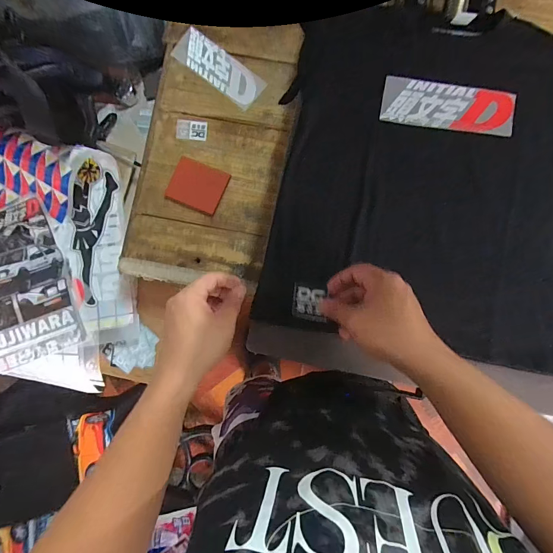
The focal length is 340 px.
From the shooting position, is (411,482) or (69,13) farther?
(69,13)

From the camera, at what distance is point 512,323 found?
409mm

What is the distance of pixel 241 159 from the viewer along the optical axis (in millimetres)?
583

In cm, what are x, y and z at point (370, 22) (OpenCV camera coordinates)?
(13.2, -35.8, 48.0)

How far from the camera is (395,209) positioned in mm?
431

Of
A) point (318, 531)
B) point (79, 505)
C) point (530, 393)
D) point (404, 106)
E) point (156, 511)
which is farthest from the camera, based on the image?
point (404, 106)

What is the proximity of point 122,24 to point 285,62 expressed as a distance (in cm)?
29.4

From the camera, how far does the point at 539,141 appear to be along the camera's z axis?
0.436 metres

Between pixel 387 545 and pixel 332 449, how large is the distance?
9.9 cm

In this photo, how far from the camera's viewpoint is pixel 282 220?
0.432m

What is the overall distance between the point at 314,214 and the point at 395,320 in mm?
182

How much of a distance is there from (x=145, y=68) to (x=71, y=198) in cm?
30.2

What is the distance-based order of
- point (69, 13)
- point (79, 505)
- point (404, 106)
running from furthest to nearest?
point (69, 13), point (404, 106), point (79, 505)

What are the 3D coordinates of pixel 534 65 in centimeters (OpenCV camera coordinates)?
(34.5, -28.3, 45.6)

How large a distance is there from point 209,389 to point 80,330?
685 mm

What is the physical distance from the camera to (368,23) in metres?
0.481

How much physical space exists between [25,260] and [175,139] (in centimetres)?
37.8

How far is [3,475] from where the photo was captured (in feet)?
2.714

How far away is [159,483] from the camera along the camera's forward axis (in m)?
0.307

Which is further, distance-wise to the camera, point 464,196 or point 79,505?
point 464,196

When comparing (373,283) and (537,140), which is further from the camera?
(537,140)

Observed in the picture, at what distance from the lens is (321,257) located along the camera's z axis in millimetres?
426

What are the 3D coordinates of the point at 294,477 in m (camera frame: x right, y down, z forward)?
(0.014, 0.161, 0.272)
